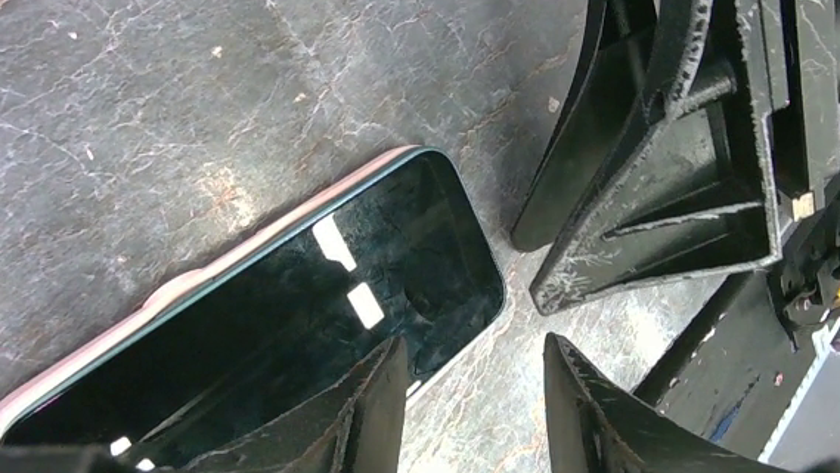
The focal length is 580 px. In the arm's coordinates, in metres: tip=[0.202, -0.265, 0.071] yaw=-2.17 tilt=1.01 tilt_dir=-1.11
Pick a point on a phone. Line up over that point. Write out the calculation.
Phone: pixel (381, 257)
Where the gripper would land: (381, 331)
Gap right in the image ≈ -0.001 m
Gap up in the image ≈ 0.024 m
Image right, in the arm's axes = (cos(yaw), sin(yaw)) = (cos(-2.17), sin(-2.17)) = (-0.564, -0.826)
Image up, in the arm's axes = (-sin(yaw), cos(yaw)) = (0.826, -0.564)
Move = gap right × image right + gap up × image up = -0.001 × (-0.564, -0.826) + 0.024 × (0.826, -0.564) = (0.020, -0.013) m
New position = tip + move = (0.202, -0.265) + (0.020, -0.013) = (0.222, -0.278) m
Length of the move = √(0.020² + (-0.013)²) = 0.024 m
Already lined up (within 0.02 m)? 0.024 ≥ 0.02, so no
